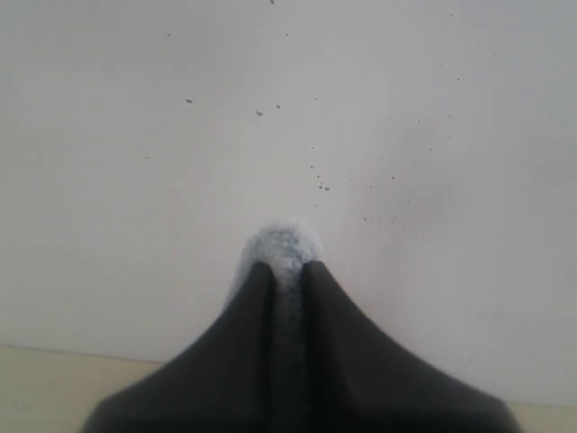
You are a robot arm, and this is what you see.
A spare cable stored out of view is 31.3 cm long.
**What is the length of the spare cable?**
The spare cable is 31.3 cm long.

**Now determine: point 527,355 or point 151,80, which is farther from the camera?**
point 527,355

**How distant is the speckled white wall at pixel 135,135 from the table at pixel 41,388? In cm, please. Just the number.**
38.4

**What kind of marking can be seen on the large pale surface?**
It is scattered with small dark specks.

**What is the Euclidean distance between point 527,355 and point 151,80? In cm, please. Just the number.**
70.8

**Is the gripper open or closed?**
The gripper looks closed, with its fingertips close together around a pale item.

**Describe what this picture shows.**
Dark gripper fingers reach up from the bottom with a blurry whitish-blue item at their tips, in front of a pale, dark-flecked surface with a beige strip along its lower edge.

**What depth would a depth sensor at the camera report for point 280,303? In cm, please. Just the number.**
12.6

